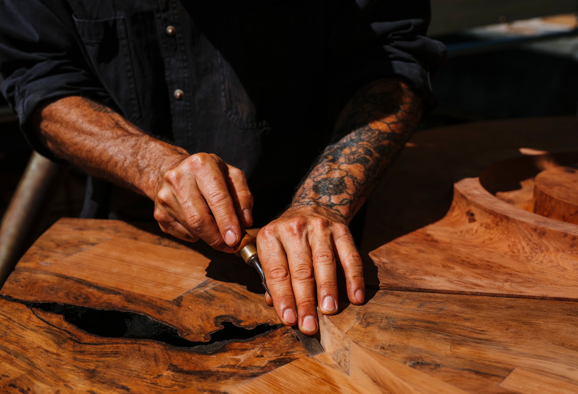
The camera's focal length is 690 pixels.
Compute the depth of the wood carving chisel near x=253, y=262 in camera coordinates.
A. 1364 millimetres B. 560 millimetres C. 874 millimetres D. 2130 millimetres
C.
